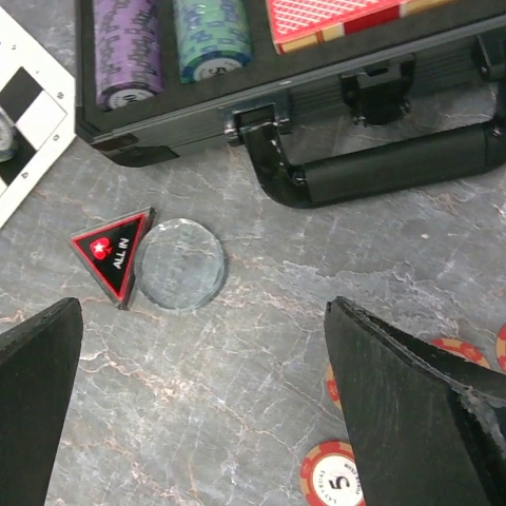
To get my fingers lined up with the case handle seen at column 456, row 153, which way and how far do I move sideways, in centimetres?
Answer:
12.5 cm right.
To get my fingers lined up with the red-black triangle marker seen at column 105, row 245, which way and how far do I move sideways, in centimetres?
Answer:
6.6 cm left.
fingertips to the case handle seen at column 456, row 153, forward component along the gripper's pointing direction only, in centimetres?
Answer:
Approximately 9.8 cm.
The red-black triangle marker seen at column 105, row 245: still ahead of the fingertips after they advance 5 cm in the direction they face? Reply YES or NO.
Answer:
YES.
